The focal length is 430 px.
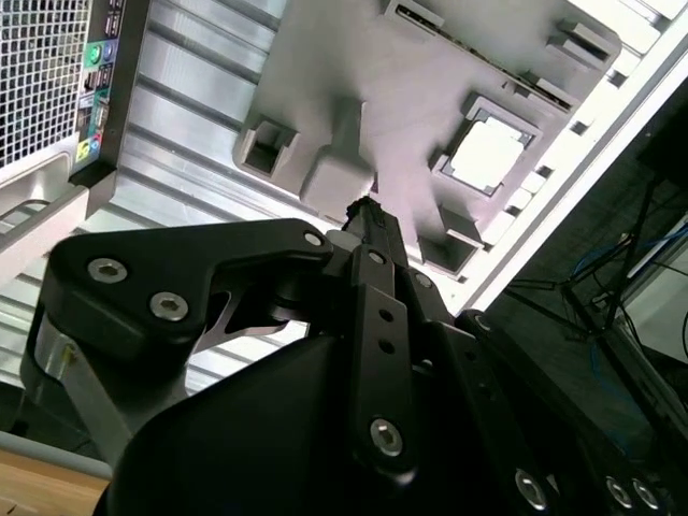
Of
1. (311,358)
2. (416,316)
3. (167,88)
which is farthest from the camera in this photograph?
(167,88)

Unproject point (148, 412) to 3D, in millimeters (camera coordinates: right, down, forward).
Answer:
(-32, 26, 69)

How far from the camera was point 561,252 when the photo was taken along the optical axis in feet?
4.390

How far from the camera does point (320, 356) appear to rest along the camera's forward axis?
8.5 cm

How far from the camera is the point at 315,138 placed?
33.1 cm

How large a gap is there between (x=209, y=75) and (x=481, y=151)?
21.0cm

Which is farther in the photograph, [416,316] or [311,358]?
[416,316]

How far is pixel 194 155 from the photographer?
0.349 meters

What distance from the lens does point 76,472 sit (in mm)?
830

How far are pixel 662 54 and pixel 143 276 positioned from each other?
0.369m

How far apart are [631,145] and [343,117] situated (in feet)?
3.876

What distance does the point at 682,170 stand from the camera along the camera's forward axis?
1.144 metres

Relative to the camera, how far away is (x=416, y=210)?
0.360m

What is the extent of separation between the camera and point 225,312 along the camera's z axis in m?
0.101

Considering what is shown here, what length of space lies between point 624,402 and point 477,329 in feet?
6.468

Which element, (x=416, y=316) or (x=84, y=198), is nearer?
(x=416, y=316)

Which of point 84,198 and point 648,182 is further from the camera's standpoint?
point 648,182

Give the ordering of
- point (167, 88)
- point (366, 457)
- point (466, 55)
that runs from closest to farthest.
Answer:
point (366, 457) < point (466, 55) < point (167, 88)

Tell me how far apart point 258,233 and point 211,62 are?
256mm

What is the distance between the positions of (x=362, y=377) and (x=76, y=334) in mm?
50

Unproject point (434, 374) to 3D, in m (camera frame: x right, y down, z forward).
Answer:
(0.021, 0.027, 0.096)

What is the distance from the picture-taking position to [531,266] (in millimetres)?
1368

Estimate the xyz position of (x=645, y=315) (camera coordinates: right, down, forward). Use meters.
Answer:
(0.926, 0.186, 1.287)
